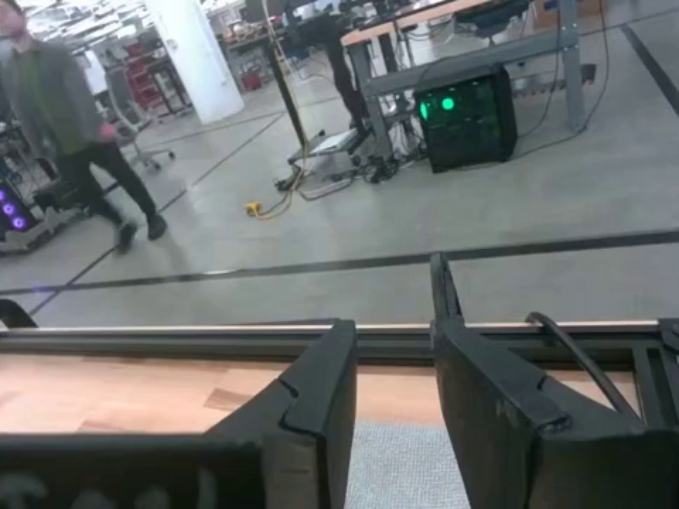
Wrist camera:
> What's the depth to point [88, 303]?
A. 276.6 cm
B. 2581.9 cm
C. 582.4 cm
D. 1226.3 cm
A
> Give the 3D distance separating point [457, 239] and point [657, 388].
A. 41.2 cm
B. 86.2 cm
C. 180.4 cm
C
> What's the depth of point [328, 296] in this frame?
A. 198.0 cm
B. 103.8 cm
A
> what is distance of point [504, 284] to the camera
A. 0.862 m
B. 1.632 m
B
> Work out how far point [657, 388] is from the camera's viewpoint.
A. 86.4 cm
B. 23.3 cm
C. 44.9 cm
B
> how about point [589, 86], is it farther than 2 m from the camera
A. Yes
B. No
A
